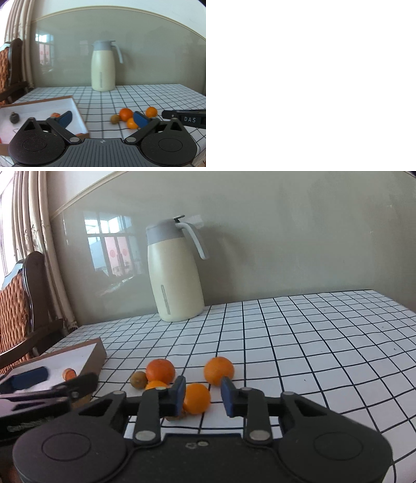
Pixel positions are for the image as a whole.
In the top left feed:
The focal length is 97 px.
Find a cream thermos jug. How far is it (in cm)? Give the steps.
Pixel: (103, 66)
Edges: (107, 40), (107, 91)
Apparent size = 91 - 40 = 51 px
Real size ≈ 26.7 cm
Depth = focal length * real size / apparent size = 97 * 26.7 / 51 = 50.8 cm
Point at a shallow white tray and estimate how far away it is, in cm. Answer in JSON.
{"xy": [76, 109], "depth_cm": 26.7}
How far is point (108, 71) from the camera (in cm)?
48.6
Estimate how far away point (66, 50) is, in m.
0.571
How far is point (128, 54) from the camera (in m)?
0.591
